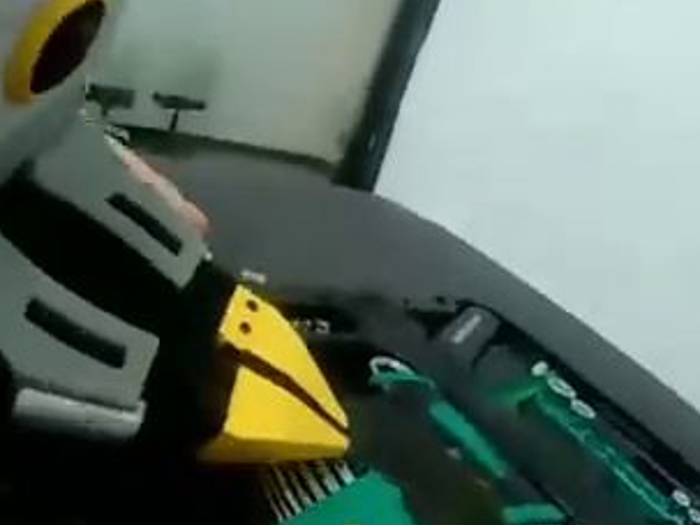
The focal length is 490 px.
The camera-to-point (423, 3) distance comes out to 75 centimetres.
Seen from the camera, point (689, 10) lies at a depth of 41 centimetres.
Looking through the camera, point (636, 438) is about 22 centimetres away.
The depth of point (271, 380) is 14 centimetres.
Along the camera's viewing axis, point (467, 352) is 26 centimetres out.
